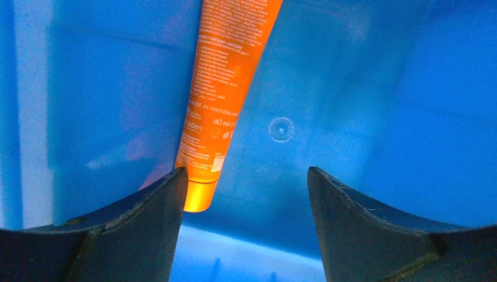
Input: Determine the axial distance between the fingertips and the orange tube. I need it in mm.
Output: approximately 52 mm
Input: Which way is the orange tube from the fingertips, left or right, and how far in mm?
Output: 5 mm to the left
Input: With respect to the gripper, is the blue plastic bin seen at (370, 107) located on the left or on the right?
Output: right
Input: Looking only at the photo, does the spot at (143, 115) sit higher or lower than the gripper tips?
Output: higher
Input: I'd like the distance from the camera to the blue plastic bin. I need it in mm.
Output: approximately 160 mm
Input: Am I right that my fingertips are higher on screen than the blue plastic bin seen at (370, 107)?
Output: no
